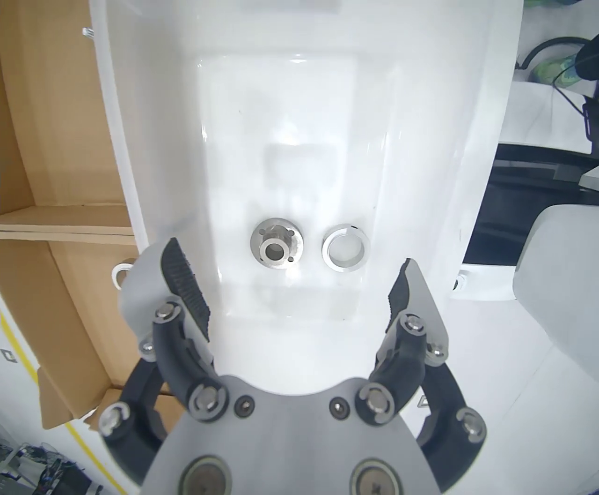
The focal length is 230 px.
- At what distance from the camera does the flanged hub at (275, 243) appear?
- Somewhere near 22.3cm.
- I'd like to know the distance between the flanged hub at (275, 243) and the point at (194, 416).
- Looks like 17.5cm.
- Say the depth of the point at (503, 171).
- It's roughly 50.1cm from the lens.
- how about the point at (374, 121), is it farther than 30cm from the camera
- No
